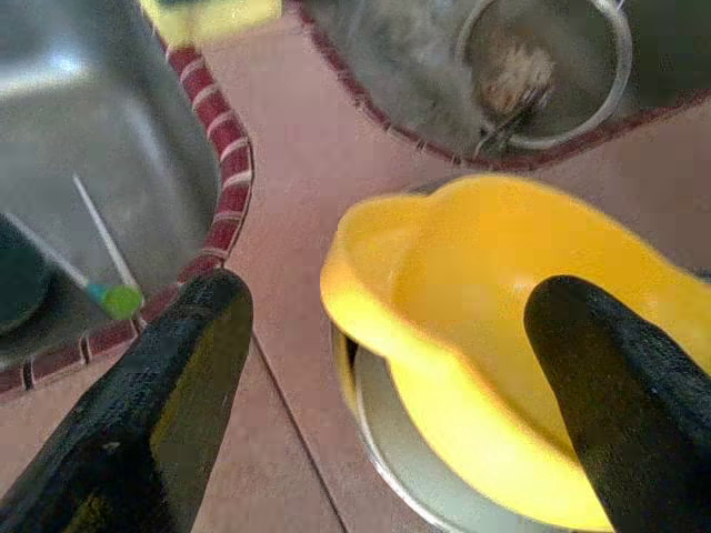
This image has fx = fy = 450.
**Question:** From this vantage point, how far off is the spot at <290, 30>?
A) 25.5 cm B) 17.9 cm
**Answer:** A) 25.5 cm

**Question:** Work out how far the spot at <524, 56> is from the camera's viewpoint.
A) 48.9 cm B) 7.5 cm C) 26.2 cm D) 14.0 cm
**Answer:** A) 48.9 cm

**Question:** Depth of the spot at <509, 74> from the viewer?
A) 49.1 cm B) 70.2 cm
**Answer:** A) 49.1 cm

